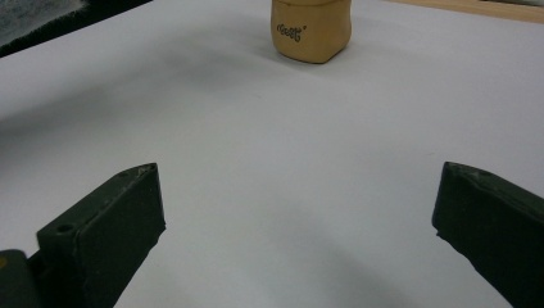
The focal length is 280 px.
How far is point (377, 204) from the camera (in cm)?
16.4
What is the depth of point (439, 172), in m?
0.172
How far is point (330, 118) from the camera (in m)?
0.224
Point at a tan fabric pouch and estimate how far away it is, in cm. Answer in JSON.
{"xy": [311, 22], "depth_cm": 25.6}
